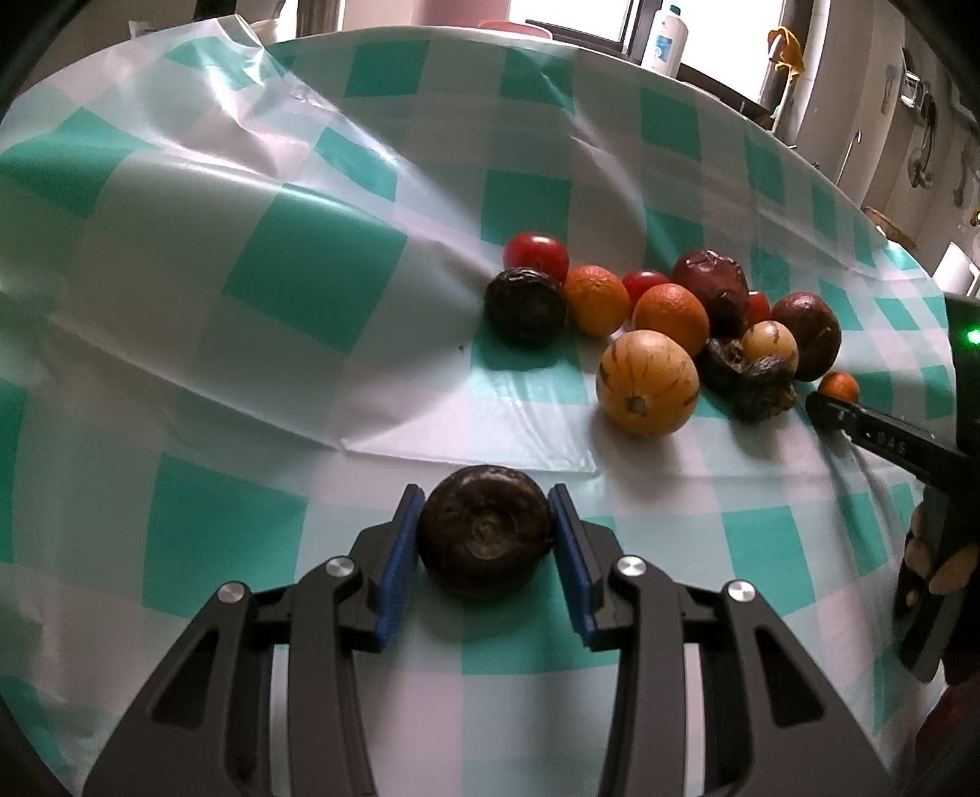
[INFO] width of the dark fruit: 4.0 centimeters
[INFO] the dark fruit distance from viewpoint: 9.9 centimeters
